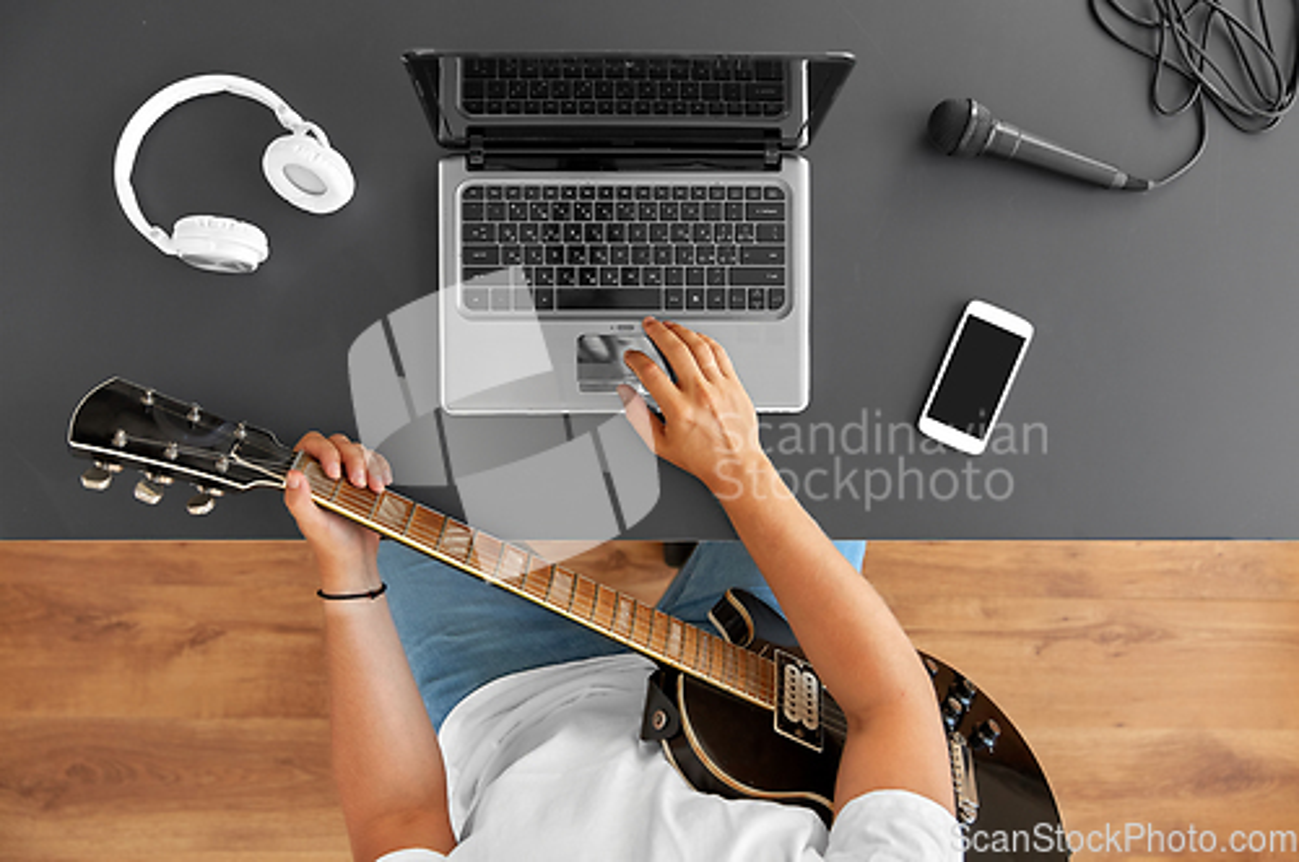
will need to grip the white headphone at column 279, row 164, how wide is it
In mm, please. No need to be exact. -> 194
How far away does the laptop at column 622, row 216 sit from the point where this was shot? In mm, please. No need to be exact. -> 773
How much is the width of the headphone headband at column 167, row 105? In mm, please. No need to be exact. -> 157
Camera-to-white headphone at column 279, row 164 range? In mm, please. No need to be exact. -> 735
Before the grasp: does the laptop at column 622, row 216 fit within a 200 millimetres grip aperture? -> No
